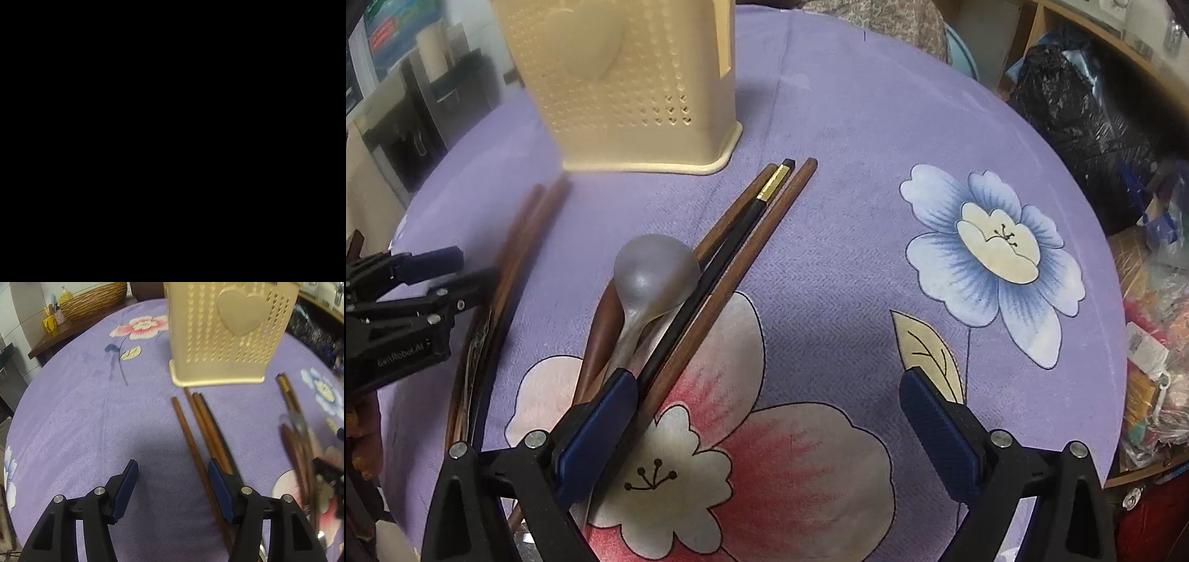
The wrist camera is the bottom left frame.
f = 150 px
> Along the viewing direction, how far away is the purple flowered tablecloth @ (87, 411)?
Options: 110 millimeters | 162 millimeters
162 millimeters
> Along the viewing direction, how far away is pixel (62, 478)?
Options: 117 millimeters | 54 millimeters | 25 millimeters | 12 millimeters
117 millimeters
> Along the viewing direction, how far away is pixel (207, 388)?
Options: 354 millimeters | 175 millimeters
175 millimeters
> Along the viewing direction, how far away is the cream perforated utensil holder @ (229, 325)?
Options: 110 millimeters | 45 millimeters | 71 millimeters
110 millimeters
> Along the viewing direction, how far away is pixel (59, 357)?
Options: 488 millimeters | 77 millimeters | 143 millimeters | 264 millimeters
264 millimeters
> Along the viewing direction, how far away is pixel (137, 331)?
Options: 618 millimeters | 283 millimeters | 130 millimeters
283 millimeters
